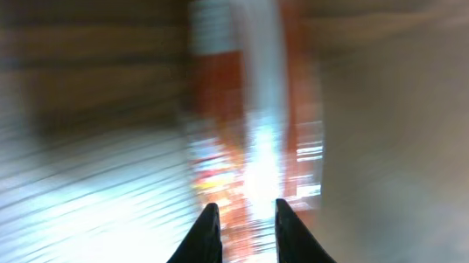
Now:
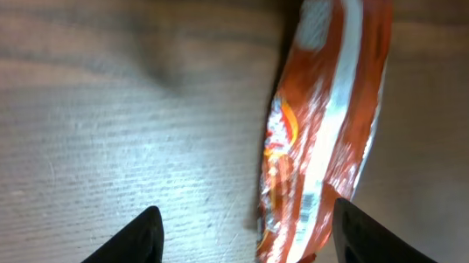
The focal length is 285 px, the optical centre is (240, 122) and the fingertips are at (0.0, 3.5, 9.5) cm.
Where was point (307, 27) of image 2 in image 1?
[205, 36]
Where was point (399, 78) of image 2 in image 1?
[327, 73]
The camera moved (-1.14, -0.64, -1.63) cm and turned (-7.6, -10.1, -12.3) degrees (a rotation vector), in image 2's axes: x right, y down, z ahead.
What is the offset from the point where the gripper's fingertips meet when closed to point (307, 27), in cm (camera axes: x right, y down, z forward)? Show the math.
Same point in image 1: (205, 36)
Lens distortion: small
Corrected for the turn = (205, 36) rotated by (7.6, 10.1, 12.3) degrees = (279, -7)
Parallax in y = -7 - 27 = -34 px
Pixels from centre = -7 - 122 = -129 px
Depth = (focal length * move down - pixels from centre * move ahead) / parallax = (285 * (-0.64) - (-129) * (-1.63)) / (-34) = (-182.4 - 210.27) / (-34) = -392.67 / (-34) = 11.5 cm
Right of the camera = (x - centre x) * depth / focal length = (307 - 240) * 11.5 / 285 = 2.7 cm
Down from the camera = (y - centre y) * depth / focal length = (27 - 122) * 11.5 / 285 = -3.8 cm
Offset = (right, down, depth) - fingertips = (2.7, -3.8, 11.5) - (0.0, 3.5, 9.5) = (2.7, -7.3, 2.0) cm
Between the fingers? no
